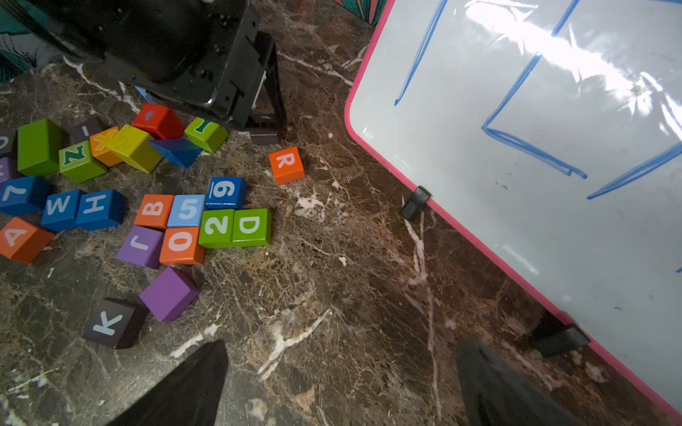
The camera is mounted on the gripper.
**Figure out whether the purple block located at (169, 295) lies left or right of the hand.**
left

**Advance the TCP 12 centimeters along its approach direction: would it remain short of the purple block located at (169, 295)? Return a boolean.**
False

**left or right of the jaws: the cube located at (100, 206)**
left

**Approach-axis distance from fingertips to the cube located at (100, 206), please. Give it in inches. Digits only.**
5.5

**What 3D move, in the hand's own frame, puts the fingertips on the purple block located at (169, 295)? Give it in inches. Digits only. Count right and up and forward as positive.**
-5.4, -2.0, 3.3

